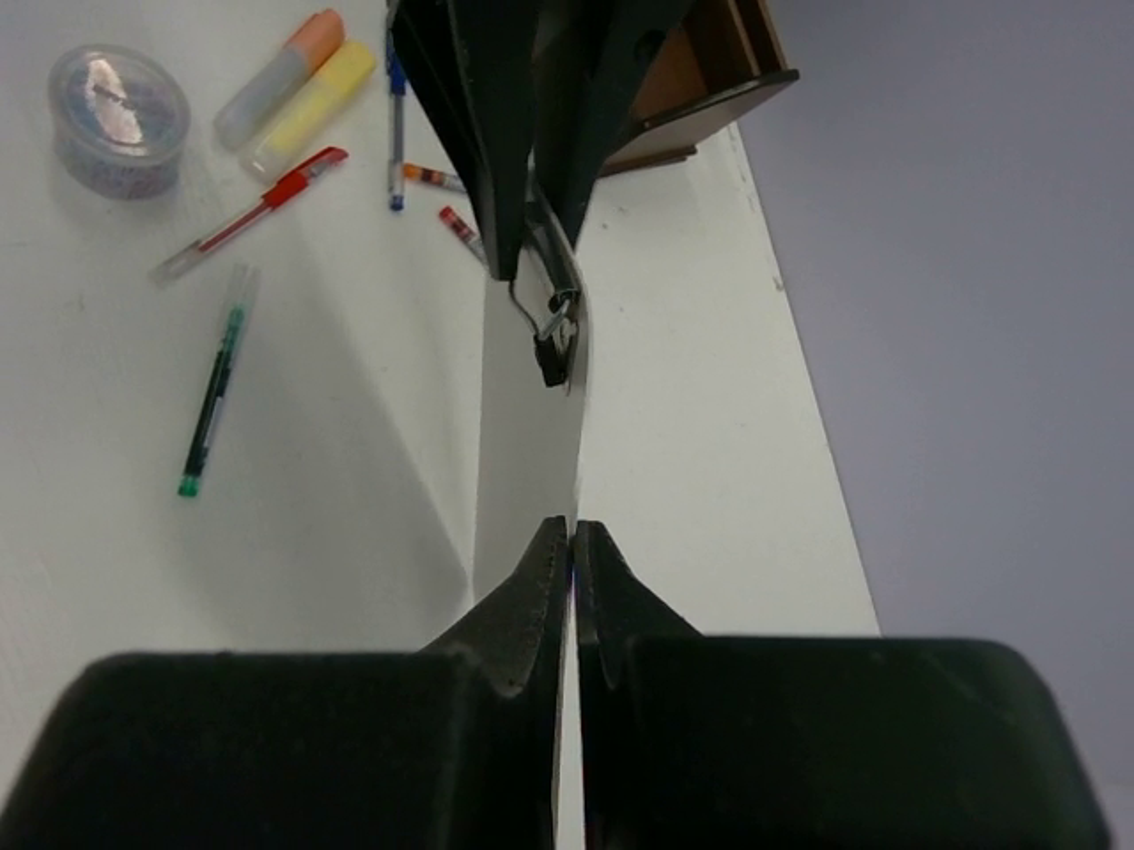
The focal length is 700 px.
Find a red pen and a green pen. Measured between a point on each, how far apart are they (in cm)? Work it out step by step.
Red pen: pixel (328, 158), depth: about 44.9 cm
Green pen: pixel (245, 282), depth: about 41.6 cm
Offset in the image plane: about 9.5 cm
Depth offset = 44.9 - 41.6 = 3.3 cm
Total distance = sqrt(offset in the image plane^2 + depth offset^2) = sqrt(9.5^2 + 3.3^2) = 10.1 cm
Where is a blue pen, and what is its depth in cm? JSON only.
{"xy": [396, 181], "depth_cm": 47.5}
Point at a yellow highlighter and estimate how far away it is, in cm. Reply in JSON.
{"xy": [344, 71], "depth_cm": 44.9}
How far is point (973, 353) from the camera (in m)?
0.583
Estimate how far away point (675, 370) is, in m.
0.608
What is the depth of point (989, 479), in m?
0.604
